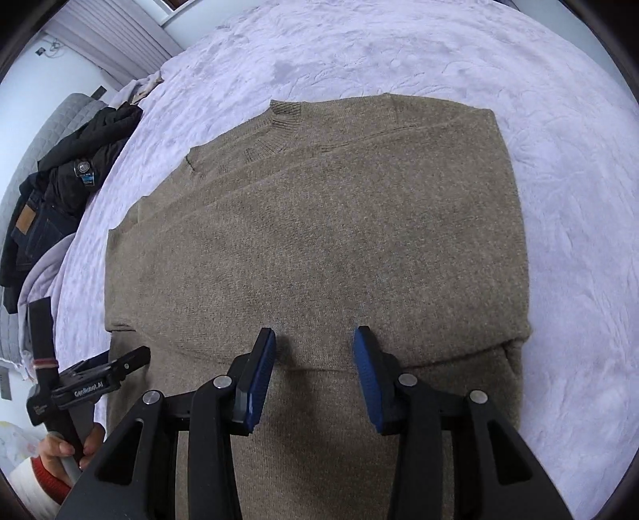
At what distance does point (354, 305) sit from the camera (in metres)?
0.123

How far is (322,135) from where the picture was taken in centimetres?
16.7

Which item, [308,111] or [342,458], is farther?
[308,111]

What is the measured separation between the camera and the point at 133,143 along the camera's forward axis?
41.8 cm

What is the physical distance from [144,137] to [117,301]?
38.6 cm

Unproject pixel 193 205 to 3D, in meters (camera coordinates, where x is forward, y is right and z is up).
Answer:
(0.210, -0.115, 0.064)

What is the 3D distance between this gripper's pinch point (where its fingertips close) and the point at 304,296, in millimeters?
25

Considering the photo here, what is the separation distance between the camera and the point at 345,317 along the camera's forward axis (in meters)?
0.123

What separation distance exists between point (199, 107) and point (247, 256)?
323 millimetres

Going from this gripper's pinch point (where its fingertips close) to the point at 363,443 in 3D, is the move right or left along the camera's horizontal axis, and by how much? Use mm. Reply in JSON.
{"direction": "right", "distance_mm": 24}

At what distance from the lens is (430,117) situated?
0.134 metres

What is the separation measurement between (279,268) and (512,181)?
155 millimetres

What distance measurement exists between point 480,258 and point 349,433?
10.9 cm

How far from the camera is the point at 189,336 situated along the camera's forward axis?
162mm

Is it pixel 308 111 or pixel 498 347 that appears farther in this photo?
pixel 308 111

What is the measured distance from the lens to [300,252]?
146 millimetres

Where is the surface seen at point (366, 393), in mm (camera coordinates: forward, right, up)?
(83, 20, -45)

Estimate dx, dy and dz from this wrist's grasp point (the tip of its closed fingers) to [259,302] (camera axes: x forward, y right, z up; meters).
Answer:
(0.017, -0.034, 0.019)

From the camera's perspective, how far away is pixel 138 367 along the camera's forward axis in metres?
0.178

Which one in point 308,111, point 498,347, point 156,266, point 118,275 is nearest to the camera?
point 498,347

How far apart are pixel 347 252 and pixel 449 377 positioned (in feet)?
0.276

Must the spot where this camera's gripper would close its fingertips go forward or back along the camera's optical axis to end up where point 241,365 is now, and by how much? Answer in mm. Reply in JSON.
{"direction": "back", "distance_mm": 36}

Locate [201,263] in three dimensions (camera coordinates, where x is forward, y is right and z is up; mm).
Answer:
(180, -88, 8)

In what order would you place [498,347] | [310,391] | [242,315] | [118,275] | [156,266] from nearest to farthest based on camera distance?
[498,347] → [310,391] → [242,315] → [156,266] → [118,275]

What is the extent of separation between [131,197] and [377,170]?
39.1cm

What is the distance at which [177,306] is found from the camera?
17.8 centimetres

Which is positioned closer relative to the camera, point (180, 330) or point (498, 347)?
point (498, 347)
